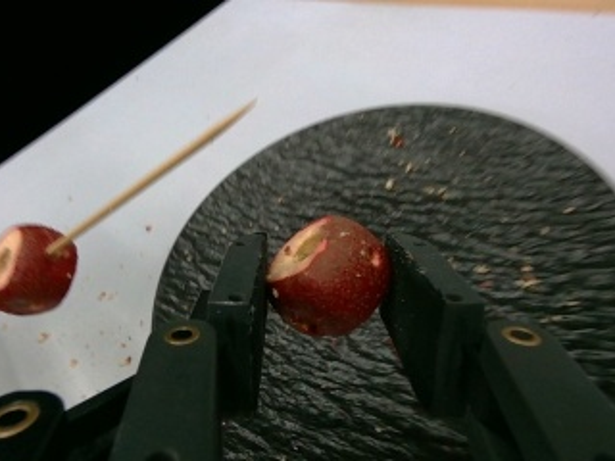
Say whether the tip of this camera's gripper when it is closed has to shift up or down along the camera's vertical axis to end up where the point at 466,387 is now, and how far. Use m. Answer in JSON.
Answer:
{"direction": "down", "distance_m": 0.020}

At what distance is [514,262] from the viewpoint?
0.573 feet

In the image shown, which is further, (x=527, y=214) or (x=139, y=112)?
(x=139, y=112)

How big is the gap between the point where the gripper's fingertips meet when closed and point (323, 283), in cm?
2.8

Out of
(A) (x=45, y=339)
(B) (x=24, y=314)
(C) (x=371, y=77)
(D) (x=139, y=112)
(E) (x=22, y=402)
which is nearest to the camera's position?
(E) (x=22, y=402)

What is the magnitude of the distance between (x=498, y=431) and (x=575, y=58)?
27.3 centimetres

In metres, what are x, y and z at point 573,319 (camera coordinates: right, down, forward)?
(0.093, 0.031, 0.149)

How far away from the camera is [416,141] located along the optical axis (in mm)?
231

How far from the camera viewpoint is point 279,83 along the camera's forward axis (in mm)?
352

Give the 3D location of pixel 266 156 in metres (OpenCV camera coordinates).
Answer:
(-0.026, -0.045, 0.256)

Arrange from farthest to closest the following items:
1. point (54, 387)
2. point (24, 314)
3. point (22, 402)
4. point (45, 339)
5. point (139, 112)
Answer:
point (139, 112), point (45, 339), point (54, 387), point (24, 314), point (22, 402)

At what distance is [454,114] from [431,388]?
188mm

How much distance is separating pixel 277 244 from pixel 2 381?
0.595 feet

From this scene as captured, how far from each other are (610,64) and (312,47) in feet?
0.73

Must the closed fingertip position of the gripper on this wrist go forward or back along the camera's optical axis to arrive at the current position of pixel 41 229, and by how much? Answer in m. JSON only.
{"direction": "forward", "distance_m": 0.024}

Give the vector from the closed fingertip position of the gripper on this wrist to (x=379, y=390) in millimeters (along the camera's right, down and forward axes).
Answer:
(23, 54, 47)

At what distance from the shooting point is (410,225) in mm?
206

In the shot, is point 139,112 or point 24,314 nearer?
point 24,314

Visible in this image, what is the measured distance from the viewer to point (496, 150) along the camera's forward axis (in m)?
0.21

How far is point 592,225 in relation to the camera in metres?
0.17

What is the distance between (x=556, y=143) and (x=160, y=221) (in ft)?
0.77

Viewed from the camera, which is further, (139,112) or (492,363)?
(139,112)

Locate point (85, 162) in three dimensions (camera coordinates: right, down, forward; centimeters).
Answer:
(-20.3, -6.2, 37.3)

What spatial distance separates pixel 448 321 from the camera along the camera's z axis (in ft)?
0.23

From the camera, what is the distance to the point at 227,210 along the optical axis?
0.24 m

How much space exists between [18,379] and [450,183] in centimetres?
26.3

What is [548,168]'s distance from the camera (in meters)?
0.19
